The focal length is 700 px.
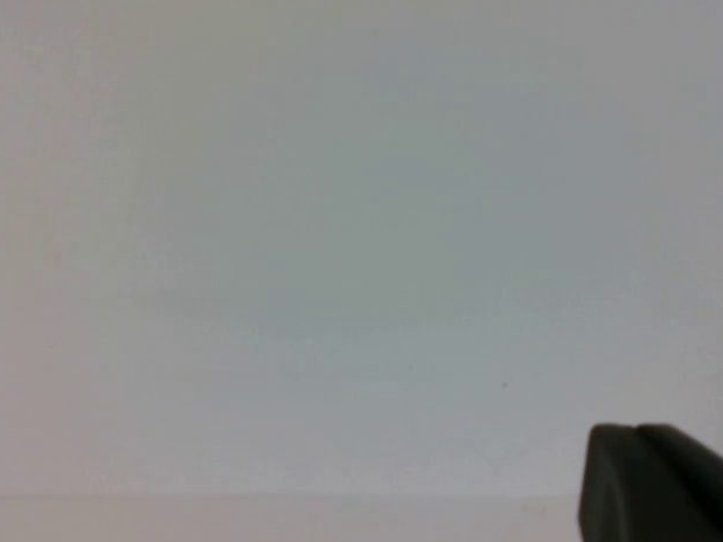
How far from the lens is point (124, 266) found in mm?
551

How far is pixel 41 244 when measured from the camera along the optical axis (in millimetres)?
544

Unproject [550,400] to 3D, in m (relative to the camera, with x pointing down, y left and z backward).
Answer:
(0.108, -0.157, -0.591)

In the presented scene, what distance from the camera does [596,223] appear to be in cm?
54.9

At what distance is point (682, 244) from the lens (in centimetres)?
55.5

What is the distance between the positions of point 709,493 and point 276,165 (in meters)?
0.47

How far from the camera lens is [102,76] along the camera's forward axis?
511mm

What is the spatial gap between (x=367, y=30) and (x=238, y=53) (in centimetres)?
9.3

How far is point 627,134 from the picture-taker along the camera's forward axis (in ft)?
1.74

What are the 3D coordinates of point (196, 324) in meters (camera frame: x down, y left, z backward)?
(0.043, 0.132, -0.566)

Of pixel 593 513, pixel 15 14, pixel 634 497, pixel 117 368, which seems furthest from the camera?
pixel 117 368

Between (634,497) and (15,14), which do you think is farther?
(15,14)

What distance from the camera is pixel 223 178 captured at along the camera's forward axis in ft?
1.75

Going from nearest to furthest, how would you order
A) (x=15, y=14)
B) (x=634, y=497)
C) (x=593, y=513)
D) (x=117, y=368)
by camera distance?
(x=634, y=497), (x=593, y=513), (x=15, y=14), (x=117, y=368)

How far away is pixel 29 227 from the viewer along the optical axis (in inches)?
21.27

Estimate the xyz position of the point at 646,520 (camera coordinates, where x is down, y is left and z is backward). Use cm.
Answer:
(2.9, -3.3, -8.3)

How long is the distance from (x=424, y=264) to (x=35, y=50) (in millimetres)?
324

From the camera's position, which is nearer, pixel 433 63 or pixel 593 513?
pixel 593 513

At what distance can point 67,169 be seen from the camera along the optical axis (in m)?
0.53

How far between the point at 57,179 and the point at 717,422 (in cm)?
56.5

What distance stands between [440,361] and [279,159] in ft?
0.68

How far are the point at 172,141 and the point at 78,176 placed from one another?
0.08 meters
